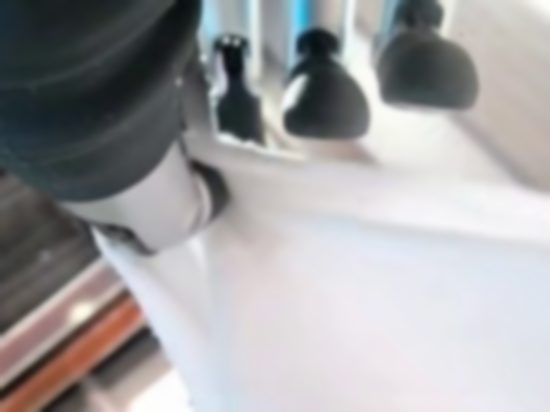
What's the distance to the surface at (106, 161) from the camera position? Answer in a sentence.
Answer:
I'd say 8.9 centimeters.
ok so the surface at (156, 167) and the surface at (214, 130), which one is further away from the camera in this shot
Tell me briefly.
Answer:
Probably the surface at (214, 130).
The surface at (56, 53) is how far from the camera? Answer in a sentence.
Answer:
I'd say 5.9 centimeters.
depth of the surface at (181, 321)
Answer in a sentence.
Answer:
It's 15.1 centimeters away.
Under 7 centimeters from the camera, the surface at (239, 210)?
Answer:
no
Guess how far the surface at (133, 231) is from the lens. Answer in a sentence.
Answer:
It's about 12.3 centimeters away.
